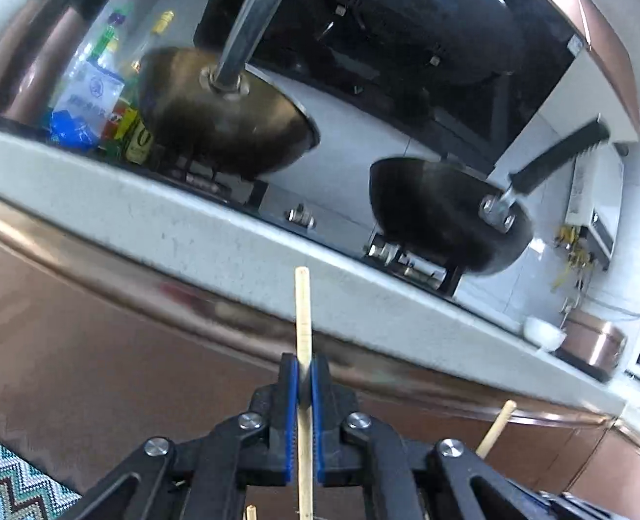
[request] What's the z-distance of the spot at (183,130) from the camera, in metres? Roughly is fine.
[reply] Roughly 0.36 metres
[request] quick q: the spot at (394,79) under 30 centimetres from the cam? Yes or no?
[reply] No
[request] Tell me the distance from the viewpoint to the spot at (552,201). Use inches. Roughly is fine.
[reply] Roughly 36 inches
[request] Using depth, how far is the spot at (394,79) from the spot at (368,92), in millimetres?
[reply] Roughly 76 millimetres
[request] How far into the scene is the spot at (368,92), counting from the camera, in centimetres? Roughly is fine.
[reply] Roughly 67 centimetres
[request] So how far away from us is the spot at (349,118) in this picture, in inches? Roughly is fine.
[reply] Roughly 29 inches
